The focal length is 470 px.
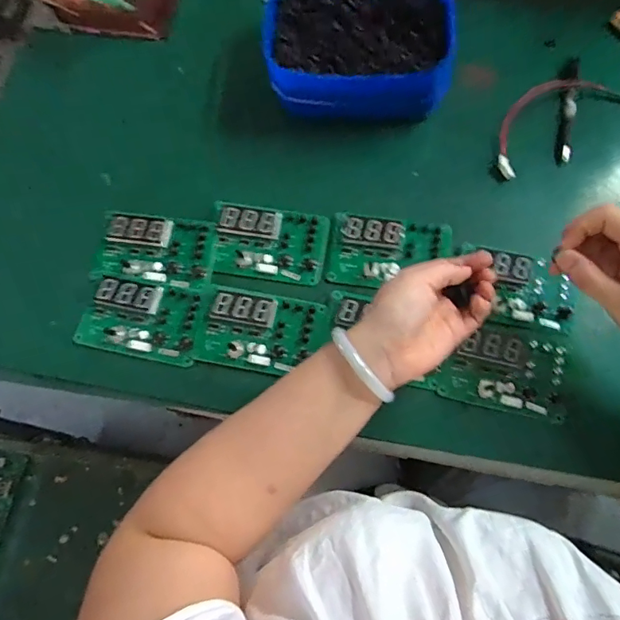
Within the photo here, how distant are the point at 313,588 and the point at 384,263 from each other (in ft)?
0.98

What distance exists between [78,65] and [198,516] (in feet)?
1.81

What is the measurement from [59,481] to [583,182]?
0.99m

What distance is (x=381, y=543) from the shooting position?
29.6cm

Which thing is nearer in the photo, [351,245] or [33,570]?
[351,245]

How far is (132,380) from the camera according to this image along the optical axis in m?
0.49

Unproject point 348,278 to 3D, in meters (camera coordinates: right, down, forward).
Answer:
(0.043, -0.032, 0.480)

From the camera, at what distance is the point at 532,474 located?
0.44m

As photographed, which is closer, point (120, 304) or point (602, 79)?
point (120, 304)

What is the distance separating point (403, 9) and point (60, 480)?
37.24 inches

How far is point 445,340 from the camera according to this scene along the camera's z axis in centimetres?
35.7

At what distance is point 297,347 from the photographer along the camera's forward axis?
470mm

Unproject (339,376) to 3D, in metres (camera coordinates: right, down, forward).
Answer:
(0.024, 0.048, 0.336)

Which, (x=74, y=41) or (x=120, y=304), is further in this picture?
(x=74, y=41)

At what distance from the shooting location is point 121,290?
0.49 metres

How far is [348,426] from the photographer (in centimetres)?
34.2

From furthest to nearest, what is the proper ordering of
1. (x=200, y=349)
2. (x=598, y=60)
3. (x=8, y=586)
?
(x=8, y=586), (x=598, y=60), (x=200, y=349)

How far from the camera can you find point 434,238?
18.69 inches

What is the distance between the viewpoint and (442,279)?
348 millimetres

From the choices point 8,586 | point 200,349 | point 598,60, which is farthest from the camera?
point 8,586

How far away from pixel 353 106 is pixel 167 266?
0.27 meters

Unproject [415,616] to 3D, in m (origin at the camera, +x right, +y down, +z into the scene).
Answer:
(0.059, 0.168, 0.252)

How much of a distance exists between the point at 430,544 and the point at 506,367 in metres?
0.19
